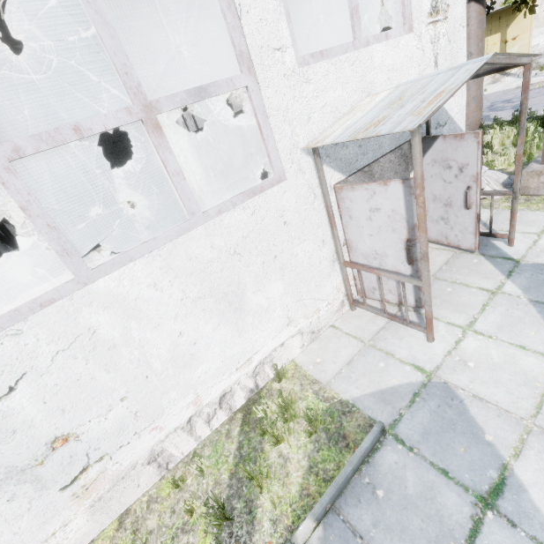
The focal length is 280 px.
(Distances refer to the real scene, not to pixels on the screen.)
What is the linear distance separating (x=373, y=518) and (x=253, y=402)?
2.04 m

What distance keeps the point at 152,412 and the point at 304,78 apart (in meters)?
4.63

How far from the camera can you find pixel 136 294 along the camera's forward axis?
3047 mm

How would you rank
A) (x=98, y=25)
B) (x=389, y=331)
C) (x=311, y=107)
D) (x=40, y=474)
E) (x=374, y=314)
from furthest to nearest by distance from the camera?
(x=374, y=314), (x=389, y=331), (x=311, y=107), (x=40, y=474), (x=98, y=25)

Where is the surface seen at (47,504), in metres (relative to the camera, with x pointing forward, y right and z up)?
(2.99, -2.38, -2.47)

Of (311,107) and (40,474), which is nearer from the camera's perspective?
(40,474)

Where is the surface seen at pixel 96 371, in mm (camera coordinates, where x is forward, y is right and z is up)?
(2987, -1854, -1053)

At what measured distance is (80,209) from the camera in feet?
57.3

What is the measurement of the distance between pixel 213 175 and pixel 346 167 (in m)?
8.23

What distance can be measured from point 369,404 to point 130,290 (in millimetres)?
3234

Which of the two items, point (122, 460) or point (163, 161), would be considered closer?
point (163, 161)

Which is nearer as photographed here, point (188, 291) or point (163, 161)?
point (163, 161)

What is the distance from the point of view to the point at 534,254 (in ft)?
16.3

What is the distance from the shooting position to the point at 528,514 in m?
2.40

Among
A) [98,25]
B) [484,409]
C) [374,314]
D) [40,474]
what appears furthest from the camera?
[374,314]

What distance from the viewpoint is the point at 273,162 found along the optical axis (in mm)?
3720

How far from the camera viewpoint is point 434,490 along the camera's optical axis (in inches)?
108

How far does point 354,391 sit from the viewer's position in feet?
12.7

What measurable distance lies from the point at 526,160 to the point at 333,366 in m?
8.90

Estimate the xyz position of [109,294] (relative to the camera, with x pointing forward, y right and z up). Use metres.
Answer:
(2.90, -1.66, -0.23)

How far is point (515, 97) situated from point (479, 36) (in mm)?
12487

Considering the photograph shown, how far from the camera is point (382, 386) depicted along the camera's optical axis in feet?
12.5

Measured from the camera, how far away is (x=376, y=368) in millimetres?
4080
